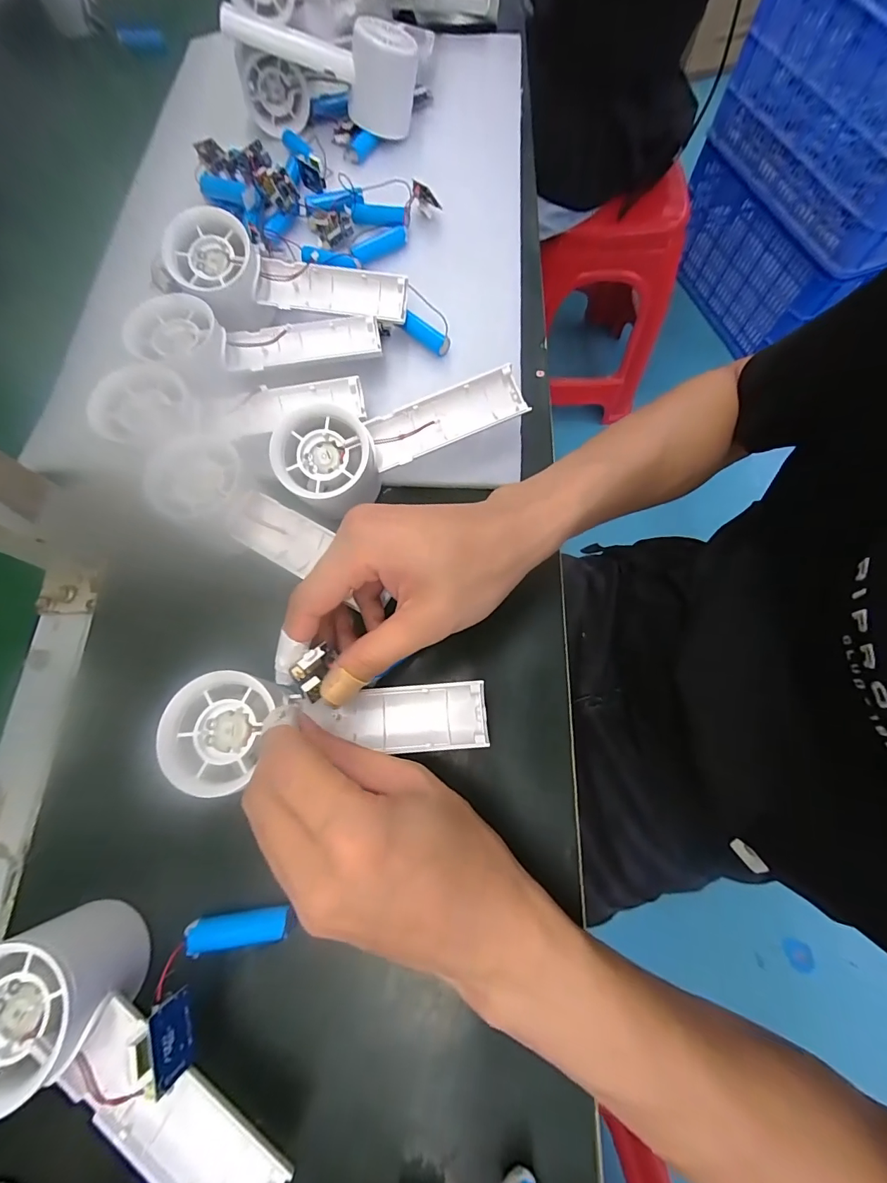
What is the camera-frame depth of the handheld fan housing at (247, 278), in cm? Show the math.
Edge pixels: (162, 236), (402, 323)
Physical size across the line of sight: about 18.3 cm
Size in pixels = sqrt((402 - 162)^2 + (323 - 236)^2) = 255 px
Focal length: about 440 px
Distance = focal length * physical size / size in pixels = 440 * 18.3 / 255 = 31.6 cm
